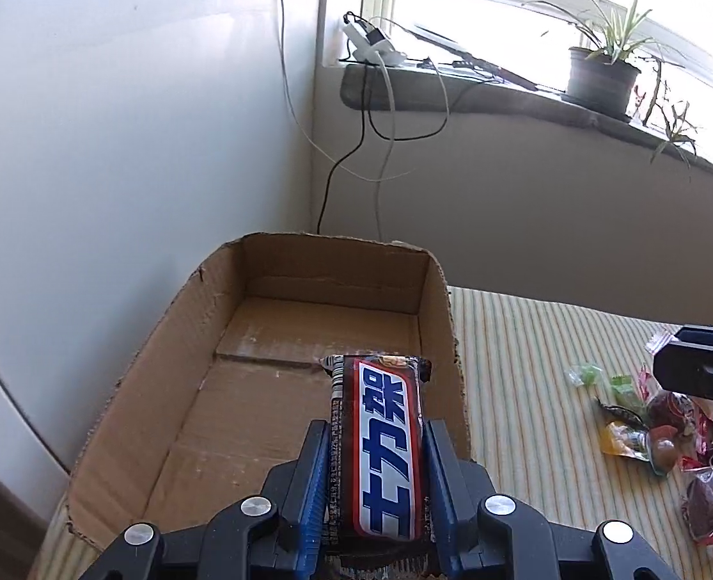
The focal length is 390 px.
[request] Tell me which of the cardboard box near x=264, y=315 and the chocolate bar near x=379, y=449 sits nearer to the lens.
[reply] the chocolate bar
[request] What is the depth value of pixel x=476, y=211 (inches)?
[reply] 25.9in
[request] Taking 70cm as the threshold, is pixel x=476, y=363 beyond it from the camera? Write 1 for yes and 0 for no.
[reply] 0
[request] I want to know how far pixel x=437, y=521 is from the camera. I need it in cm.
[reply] 8.1cm
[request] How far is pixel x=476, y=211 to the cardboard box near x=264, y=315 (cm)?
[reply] 47.1cm
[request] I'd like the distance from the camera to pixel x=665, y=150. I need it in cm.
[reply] 53.0cm
